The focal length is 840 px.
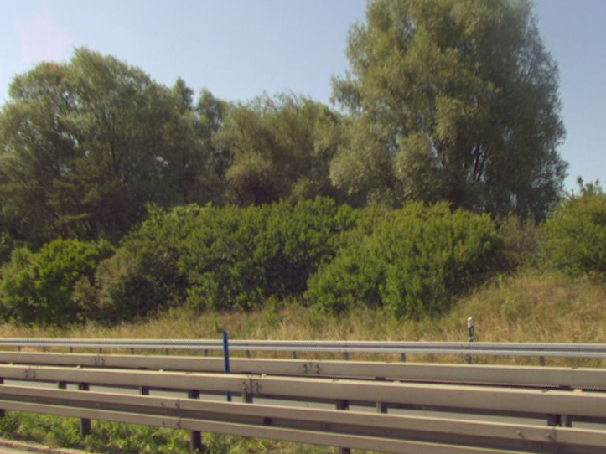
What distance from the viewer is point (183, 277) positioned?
132 feet

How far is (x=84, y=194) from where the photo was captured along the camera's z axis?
4560 centimetres

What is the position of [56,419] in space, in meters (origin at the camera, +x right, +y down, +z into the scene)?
(-3.28, 2.48, 10.87)

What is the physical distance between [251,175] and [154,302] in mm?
21776

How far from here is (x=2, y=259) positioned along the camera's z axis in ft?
169

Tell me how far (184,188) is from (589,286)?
35400 mm

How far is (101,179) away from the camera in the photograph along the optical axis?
4727cm

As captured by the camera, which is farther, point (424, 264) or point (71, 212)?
point (71, 212)

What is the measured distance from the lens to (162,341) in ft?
116

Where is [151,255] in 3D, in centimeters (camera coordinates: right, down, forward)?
(-772, 144, 4251)

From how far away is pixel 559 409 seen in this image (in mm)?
6113

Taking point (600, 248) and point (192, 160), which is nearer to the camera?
point (600, 248)

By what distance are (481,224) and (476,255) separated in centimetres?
217

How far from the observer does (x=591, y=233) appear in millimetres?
26979

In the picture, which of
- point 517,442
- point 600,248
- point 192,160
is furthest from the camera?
point 192,160

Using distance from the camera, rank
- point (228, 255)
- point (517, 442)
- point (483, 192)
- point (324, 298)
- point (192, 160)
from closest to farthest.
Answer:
point (517, 442), point (324, 298), point (228, 255), point (483, 192), point (192, 160)

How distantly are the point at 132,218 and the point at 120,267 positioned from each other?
262 inches

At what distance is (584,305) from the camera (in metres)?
25.4

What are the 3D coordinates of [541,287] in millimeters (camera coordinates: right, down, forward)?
(7789, 1954, 27462)

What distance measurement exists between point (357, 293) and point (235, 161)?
2891 cm

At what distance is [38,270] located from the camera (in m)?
44.2

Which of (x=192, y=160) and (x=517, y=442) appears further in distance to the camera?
(x=192, y=160)

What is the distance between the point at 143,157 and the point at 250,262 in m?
22.2
